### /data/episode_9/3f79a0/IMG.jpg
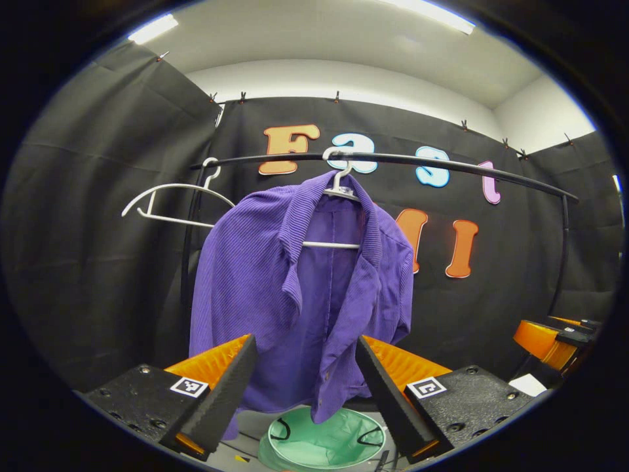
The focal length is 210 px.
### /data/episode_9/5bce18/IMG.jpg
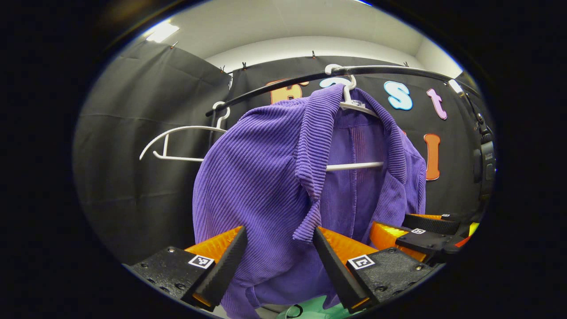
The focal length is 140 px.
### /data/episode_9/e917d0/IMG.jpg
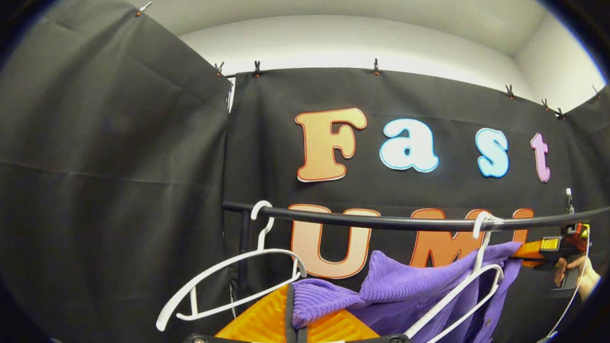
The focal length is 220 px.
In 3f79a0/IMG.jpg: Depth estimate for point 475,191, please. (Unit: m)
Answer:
about 0.700 m
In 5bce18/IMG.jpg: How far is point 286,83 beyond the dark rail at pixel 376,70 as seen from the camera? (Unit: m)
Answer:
about 0.104 m
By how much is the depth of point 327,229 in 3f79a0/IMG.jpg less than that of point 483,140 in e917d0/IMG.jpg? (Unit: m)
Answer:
0.377 m
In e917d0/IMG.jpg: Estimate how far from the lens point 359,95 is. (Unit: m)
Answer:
about 0.817 m
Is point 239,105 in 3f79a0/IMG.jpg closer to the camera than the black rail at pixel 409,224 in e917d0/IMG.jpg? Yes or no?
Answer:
no
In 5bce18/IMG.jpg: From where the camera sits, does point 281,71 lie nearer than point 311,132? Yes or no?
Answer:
no
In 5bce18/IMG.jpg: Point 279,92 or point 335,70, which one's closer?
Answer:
point 335,70
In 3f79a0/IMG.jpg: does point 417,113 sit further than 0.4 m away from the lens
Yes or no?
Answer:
yes
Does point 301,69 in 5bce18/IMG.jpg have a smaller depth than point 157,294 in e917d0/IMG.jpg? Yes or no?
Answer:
no
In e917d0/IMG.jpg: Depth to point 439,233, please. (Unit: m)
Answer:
about 0.617 m
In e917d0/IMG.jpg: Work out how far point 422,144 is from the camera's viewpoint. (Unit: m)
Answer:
about 0.701 m
